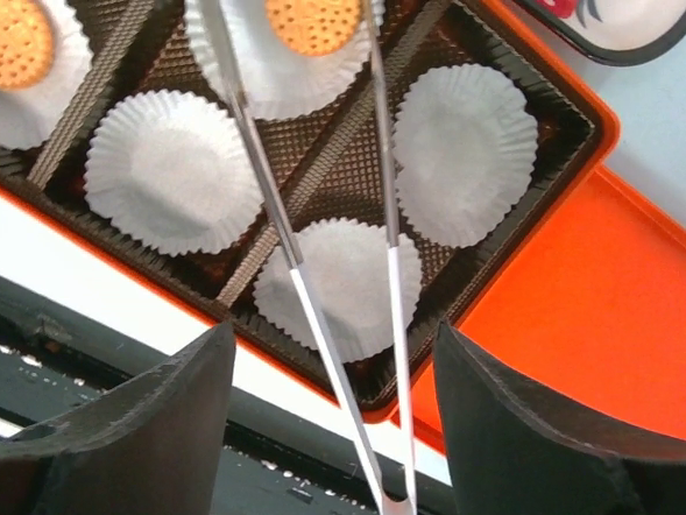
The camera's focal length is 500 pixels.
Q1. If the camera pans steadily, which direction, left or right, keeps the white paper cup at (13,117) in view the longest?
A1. left

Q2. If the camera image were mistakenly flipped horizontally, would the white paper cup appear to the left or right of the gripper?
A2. right

